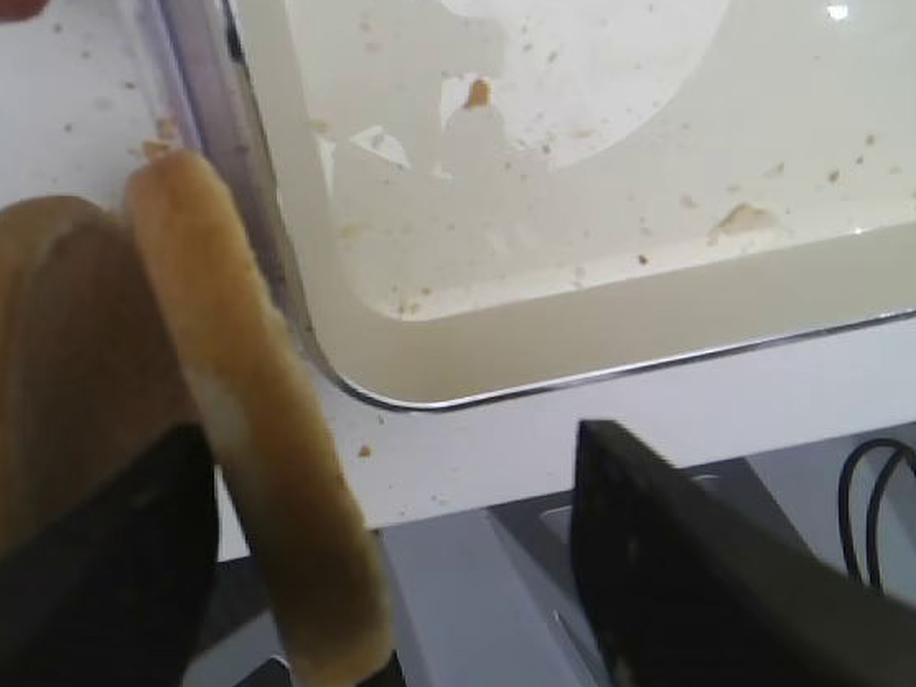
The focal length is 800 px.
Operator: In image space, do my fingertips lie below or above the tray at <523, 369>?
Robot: below
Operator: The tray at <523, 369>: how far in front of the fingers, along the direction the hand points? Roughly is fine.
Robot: 7 centimeters
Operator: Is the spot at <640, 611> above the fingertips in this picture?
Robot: no
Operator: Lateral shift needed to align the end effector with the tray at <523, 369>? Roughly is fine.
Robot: right 3 centimeters
